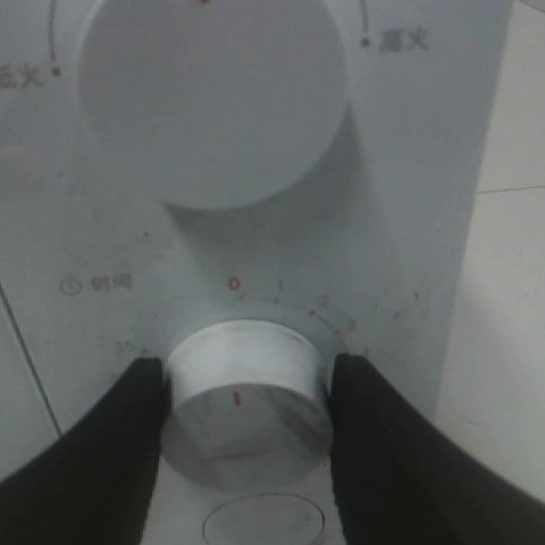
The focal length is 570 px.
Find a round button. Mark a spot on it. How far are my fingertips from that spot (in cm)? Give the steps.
Where the fingertips would meet: at (246, 397), depth ≈ 12.0 cm
Round button: at (214, 99), depth ≈ 7.6 cm
Ahead = object depth − fingertip depth = 7.6 − 12.0 = -4.4 cm
Right of the fingertips ≈ -0.4 cm
Down from the fingertips ≈ -5.2 cm
Distance = √(ahead² + right² + down²) = √((-4.4)² + (-0.4)² + (-5.2)²) = 6.8 cm
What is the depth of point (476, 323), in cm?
30.2
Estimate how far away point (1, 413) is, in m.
0.134
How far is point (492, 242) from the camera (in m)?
0.363
